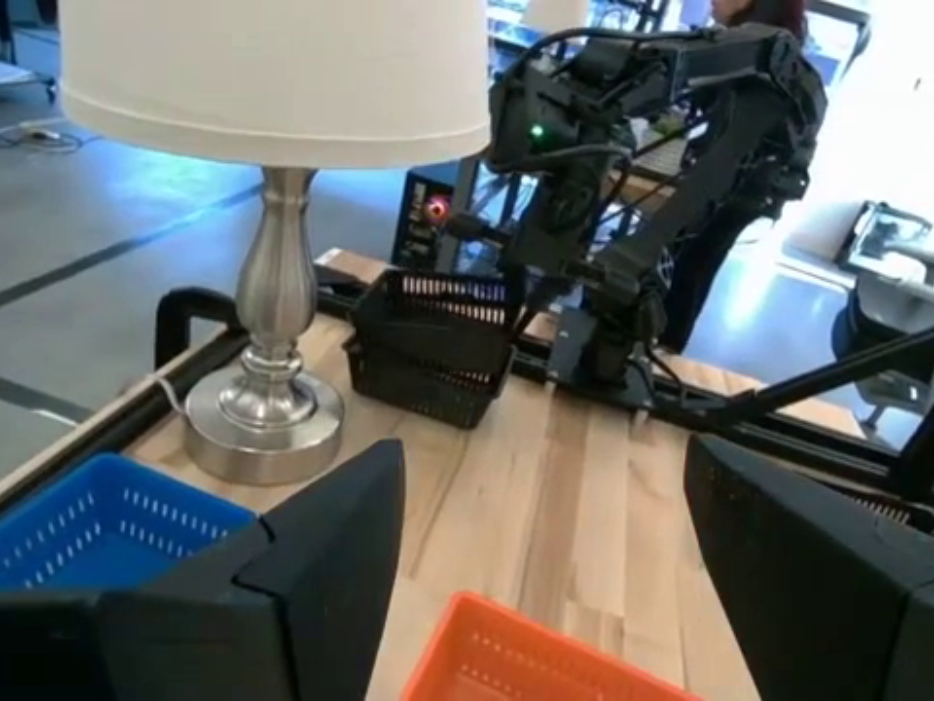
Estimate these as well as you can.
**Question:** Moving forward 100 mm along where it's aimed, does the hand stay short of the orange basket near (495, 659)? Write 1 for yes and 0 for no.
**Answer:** 1

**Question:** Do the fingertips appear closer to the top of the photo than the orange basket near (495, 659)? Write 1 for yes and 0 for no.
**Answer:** 1

